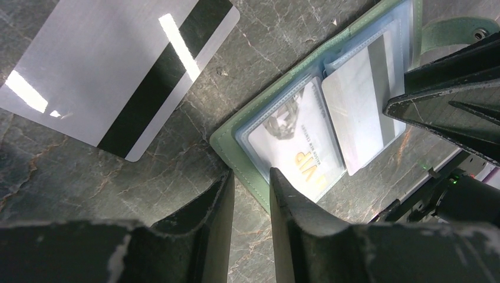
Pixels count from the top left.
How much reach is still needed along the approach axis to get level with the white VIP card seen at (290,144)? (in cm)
1.4 centimetres
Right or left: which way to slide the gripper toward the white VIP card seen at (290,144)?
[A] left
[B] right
[B]
